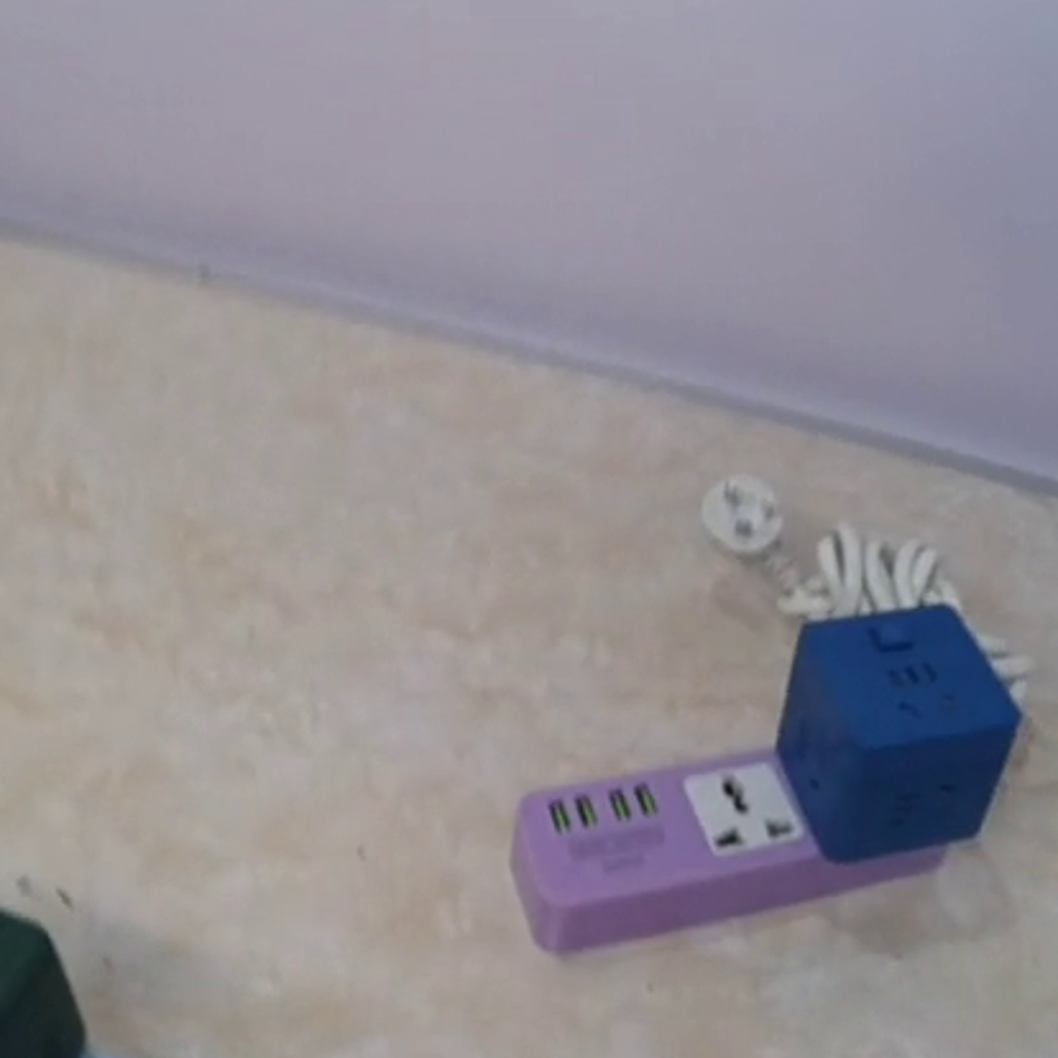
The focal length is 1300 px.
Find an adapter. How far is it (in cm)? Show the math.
Pixel: (655, 852)
Opposite edges: (708, 759), (739, 917)
Apparent size = √((739 - 708)² + (917 - 759)²) = 161 px
Physical size ≈ 5.7 cm
Distance from the camera = focal length × physical size / apparent size = 1300 × 5.7 / 161 = 46.0 cm
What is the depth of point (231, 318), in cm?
75.5
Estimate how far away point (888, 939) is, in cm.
43.1
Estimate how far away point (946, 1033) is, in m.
0.401
